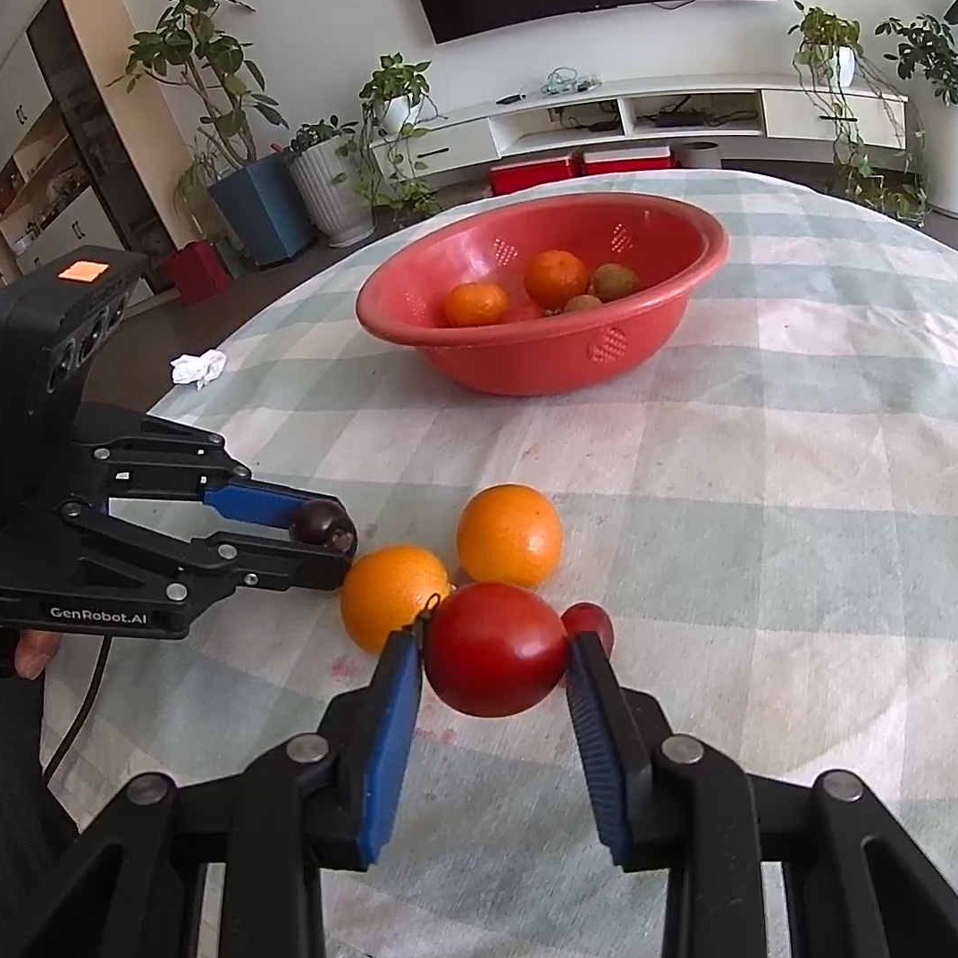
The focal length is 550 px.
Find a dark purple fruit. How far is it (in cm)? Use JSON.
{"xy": [317, 522], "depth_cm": 20.6}
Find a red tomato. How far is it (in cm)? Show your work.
Pixel: (496, 651)
Edges: (425, 650), (567, 650)
Size in the image = 567 - 425 = 142 px
Actual size: about 3.1 cm
Distance from the camera = focal length * actual size / size in the image = 550 * 3.1 / 142 = 12.0 cm
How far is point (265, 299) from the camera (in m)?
2.08
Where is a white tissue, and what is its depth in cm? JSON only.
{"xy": [188, 369], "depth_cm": 38.8}
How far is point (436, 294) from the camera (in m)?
0.32
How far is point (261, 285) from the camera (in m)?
2.25
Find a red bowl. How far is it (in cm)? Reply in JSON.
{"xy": [675, 244], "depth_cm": 27.0}
